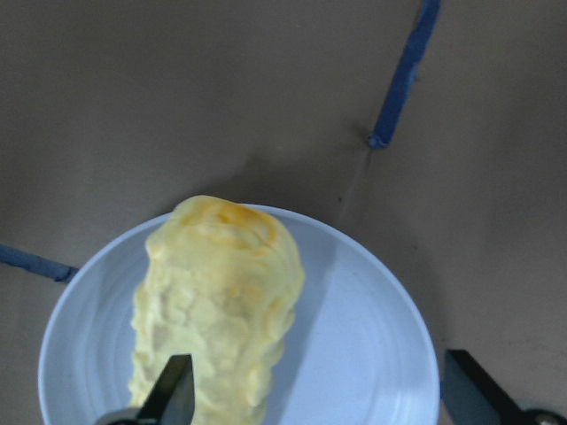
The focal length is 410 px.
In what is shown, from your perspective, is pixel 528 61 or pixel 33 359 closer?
pixel 528 61

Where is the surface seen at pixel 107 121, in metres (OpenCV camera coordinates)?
(-0.090, -0.046, 0.210)

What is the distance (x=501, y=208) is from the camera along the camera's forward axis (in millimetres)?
210

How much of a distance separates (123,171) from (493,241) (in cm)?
19.4

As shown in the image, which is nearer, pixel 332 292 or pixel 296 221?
pixel 296 221

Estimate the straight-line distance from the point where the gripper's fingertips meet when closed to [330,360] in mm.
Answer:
68

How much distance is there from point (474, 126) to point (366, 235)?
0.248ft

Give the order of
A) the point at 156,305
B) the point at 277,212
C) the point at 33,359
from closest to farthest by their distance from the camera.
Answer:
the point at 156,305, the point at 277,212, the point at 33,359

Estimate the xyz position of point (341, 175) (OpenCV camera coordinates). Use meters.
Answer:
(0.029, -0.019, 0.210)

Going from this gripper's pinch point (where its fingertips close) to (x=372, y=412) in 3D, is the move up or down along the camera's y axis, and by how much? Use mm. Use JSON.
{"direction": "down", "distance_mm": 50}

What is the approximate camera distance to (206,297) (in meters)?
0.164

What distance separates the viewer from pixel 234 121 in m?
0.207

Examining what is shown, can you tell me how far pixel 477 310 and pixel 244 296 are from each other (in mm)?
130

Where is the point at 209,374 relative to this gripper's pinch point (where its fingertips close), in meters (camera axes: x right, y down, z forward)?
(-0.043, 0.009, 0.008)

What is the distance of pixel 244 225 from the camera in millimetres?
169

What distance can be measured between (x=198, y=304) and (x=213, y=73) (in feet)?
0.369

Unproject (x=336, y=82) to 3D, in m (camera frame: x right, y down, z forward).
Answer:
(0.025, -0.064, 0.203)

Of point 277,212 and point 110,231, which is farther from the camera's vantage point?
point 110,231

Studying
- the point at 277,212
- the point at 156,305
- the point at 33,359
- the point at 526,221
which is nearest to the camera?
the point at 156,305

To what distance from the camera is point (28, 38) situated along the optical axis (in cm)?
20.4

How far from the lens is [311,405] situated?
0.747 feet

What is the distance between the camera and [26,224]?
0.220m

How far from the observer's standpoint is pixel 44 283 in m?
0.226

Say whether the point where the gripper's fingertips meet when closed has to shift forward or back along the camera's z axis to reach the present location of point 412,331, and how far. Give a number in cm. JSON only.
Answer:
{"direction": "forward", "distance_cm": 3.7}

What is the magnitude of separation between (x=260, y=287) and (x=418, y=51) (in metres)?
0.135

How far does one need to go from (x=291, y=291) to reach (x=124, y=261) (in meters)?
0.089

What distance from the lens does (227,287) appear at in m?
0.164
